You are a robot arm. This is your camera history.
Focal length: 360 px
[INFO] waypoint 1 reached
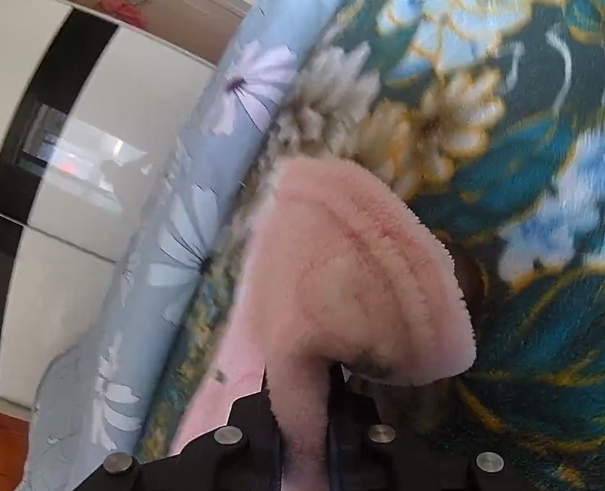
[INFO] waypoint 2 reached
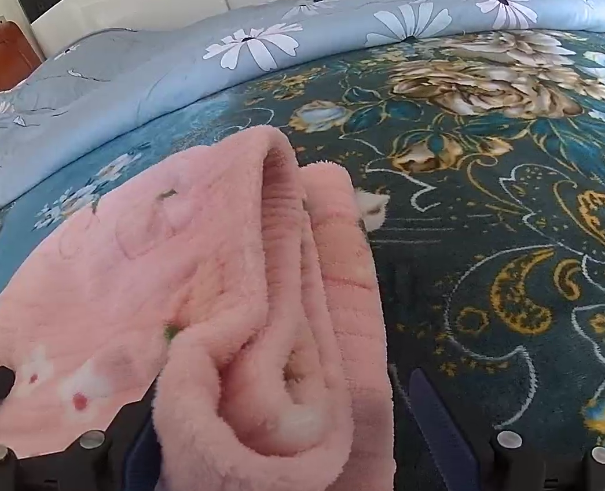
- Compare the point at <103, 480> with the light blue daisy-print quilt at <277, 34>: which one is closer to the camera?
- The point at <103, 480>
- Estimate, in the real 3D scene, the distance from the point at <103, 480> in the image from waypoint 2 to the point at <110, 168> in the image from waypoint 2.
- 21.9 inches
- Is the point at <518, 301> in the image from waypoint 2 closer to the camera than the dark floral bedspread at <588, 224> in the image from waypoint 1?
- No
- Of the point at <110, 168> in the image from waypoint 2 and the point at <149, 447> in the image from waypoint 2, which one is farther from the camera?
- The point at <110, 168> in the image from waypoint 2
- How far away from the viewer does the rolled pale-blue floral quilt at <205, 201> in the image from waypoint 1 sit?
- 14.9 inches
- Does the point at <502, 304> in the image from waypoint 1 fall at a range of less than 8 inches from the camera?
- Yes
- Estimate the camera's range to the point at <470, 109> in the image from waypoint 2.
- 12.3 inches
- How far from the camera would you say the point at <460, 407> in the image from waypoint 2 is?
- 3.1 inches
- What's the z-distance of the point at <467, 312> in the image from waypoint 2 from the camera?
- 6.8 inches
